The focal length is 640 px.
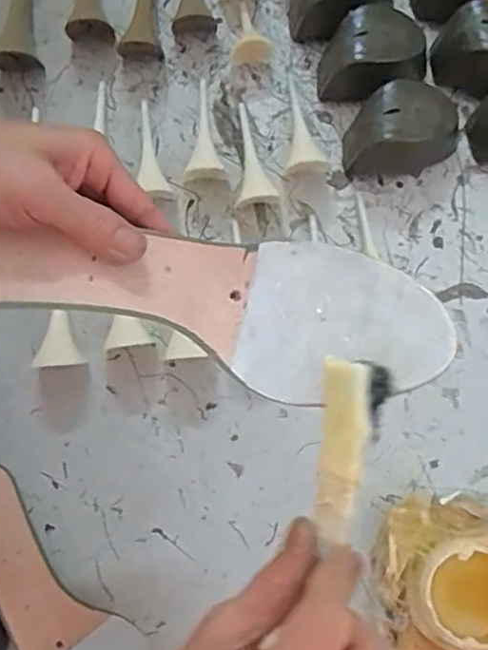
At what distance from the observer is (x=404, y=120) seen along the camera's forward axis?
0.585 m

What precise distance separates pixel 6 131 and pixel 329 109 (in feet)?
1.359

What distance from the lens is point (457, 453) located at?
550 mm

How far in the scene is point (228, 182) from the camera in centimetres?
63.1

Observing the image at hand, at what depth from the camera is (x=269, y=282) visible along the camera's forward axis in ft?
1.145

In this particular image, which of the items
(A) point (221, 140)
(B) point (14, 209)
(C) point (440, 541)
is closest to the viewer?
(B) point (14, 209)

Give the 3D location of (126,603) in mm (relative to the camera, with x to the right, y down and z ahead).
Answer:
(-94, 222, 507)

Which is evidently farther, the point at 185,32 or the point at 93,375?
the point at 185,32

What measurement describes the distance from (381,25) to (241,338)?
16.67 inches

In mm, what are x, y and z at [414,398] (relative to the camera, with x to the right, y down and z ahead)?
(148, 64, 564)

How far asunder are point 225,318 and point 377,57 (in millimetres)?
388

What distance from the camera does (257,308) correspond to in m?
0.347

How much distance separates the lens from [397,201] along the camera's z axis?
2.054 ft

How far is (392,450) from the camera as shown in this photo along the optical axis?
54.8 cm

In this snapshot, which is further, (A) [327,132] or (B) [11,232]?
(A) [327,132]

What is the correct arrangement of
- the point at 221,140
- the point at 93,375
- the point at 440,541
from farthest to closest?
1. the point at 221,140
2. the point at 93,375
3. the point at 440,541

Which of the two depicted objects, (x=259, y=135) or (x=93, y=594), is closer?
(x=93, y=594)

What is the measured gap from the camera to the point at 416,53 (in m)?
0.624

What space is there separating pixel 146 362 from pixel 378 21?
389 mm

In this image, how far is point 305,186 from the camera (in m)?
0.633

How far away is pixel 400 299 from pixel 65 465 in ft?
1.153

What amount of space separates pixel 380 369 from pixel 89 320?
0.356m

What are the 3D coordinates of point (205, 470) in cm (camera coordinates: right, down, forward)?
(-3.2, 12.4, 54.3)
